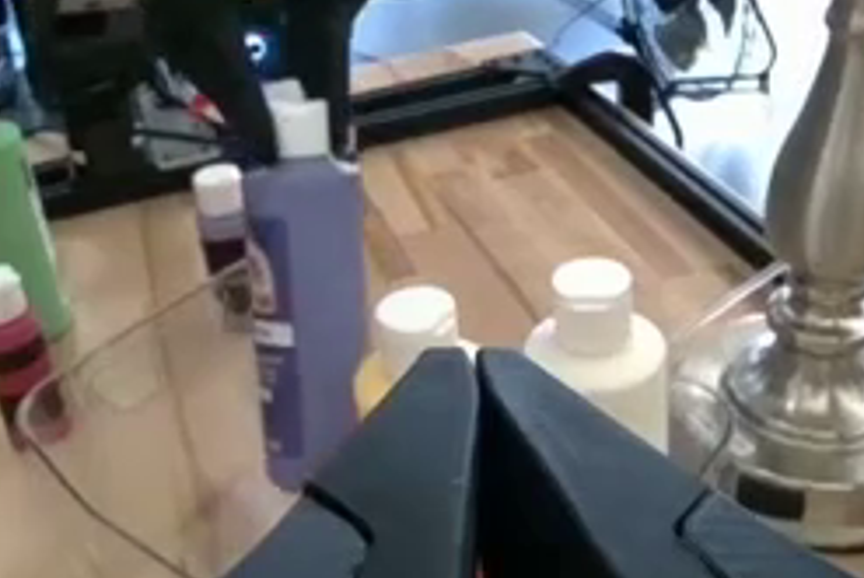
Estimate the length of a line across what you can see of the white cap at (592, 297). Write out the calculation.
True size: about 3.2 cm
Endpoints: (592, 260), (592, 355)
Size in pixels = 355 - 260 = 95 px
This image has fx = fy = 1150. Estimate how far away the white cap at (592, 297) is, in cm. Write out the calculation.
Distance from the camera = focal length * true size / size in pixels = 1150 * 3.2 / 95 = 38.7 cm
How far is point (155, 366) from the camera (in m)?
0.67
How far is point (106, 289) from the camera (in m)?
0.76
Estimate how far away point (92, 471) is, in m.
0.59
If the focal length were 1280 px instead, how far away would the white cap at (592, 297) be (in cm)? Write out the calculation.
Distance from the camera = focal length * true size / size in pixels = 1280 * 3.2 / 95 = 43.1 cm
